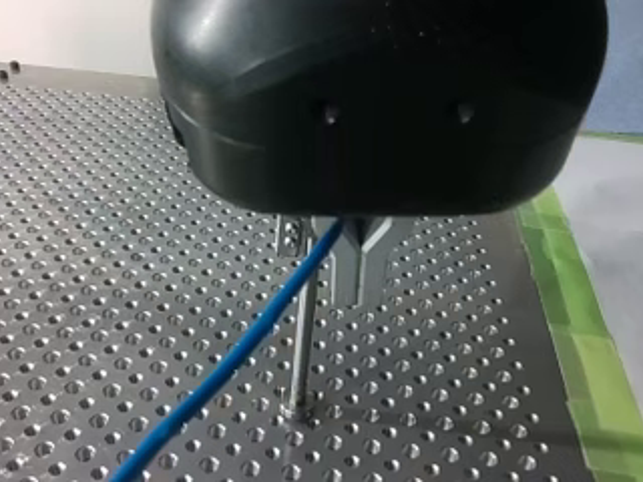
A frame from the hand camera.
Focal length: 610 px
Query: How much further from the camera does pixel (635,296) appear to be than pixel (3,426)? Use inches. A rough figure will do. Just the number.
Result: 6
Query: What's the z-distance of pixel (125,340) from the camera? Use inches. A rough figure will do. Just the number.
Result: 14
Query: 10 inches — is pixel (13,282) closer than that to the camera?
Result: Nope
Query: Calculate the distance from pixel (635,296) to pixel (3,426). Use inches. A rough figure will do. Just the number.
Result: 16
